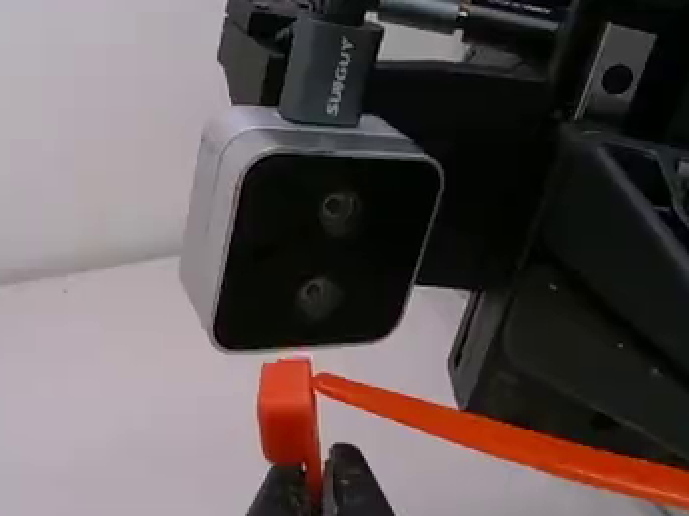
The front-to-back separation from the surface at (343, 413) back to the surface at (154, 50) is 144 mm.
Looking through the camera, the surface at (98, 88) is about 828 mm away.
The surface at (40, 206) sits 872 mm from the camera.
